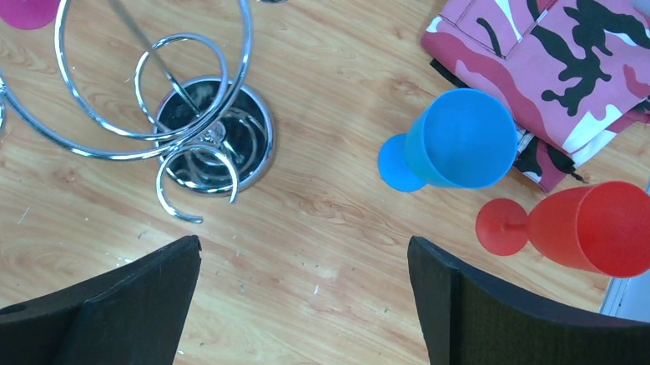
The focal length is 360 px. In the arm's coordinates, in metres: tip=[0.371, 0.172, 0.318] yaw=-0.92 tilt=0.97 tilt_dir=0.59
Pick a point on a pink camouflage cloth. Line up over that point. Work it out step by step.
Pink camouflage cloth: at (569, 57)
Where the gripper would land: (290, 236)
Offset right in the image ≈ 0.307 m
Offset up in the image ≈ 0.201 m
Image right, in the arm's axes = (cos(yaw), sin(yaw)) = (cos(-0.92), sin(-0.92)) = (0.606, -0.796)
Image up, in the arm's axes = (-sin(yaw), cos(yaw)) = (0.796, 0.606)
Move = offset right × image right + offset up × image up = 0.307 × (0.606, -0.796) + 0.201 × (0.796, 0.606) = (0.346, -0.123) m
Goal = tip + move = (0.371, 0.172) + (0.346, -0.123) = (0.717, 0.049) m
Distance to move = √(0.346² + (-0.123)²) = 0.367 m
Lined up before moving (within 0.02 m)? 0.367 ≥ 0.02, so no
